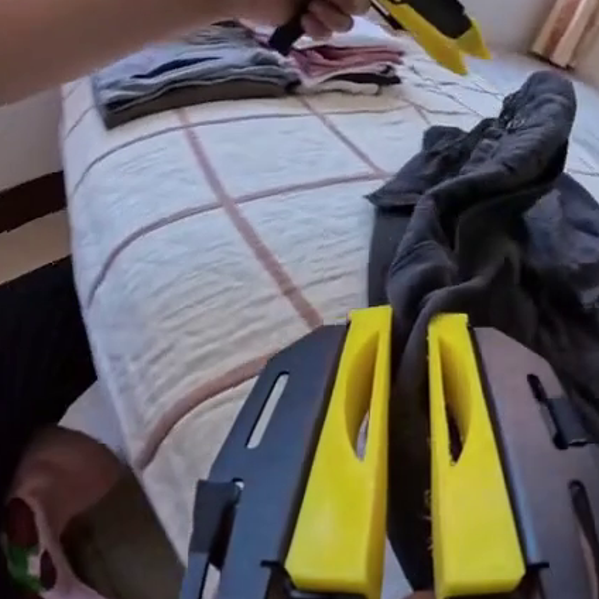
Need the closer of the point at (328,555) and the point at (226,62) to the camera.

the point at (328,555)

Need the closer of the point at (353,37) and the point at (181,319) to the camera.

the point at (181,319)

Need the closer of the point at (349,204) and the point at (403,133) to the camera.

the point at (349,204)

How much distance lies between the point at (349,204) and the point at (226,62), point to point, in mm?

approximately 339 mm

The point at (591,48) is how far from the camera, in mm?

approximately 1532 mm

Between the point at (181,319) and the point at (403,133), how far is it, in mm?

approximately 453 mm

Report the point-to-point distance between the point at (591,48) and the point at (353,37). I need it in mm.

approximately 1919 mm

